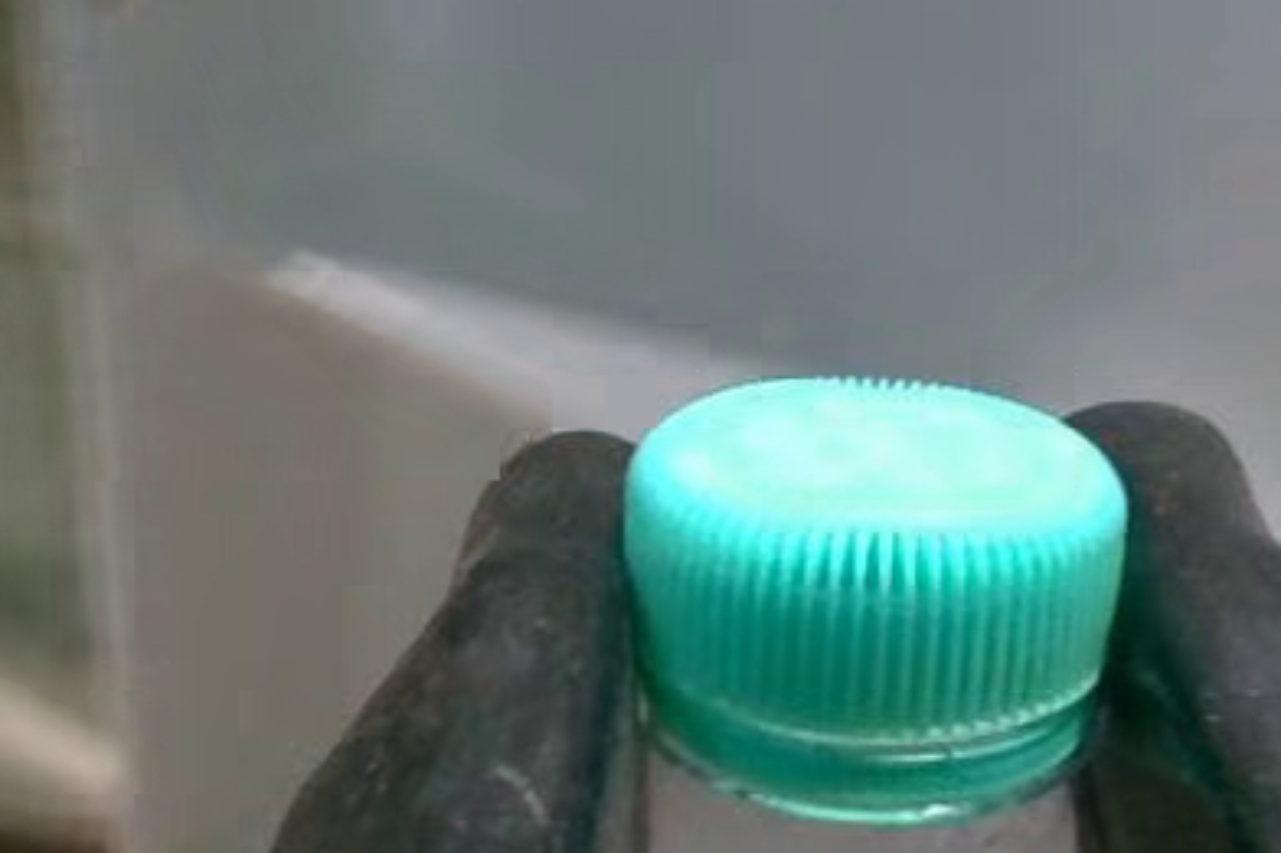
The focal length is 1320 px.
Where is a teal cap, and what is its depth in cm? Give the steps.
Pixel: (874, 560)
Edge pixels: (632, 578), (1108, 621)
Span in the image = sqrt((1108 - 632)**2 + (621 - 578)**2) = 478 px
Actual span ~ 2.7 cm
Distance from the camera = focal length * actual span / span in the image = 1320 * 2.7 / 478 = 7.5 cm
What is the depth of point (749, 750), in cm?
7.3
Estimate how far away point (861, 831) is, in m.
0.07
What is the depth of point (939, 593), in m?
0.07
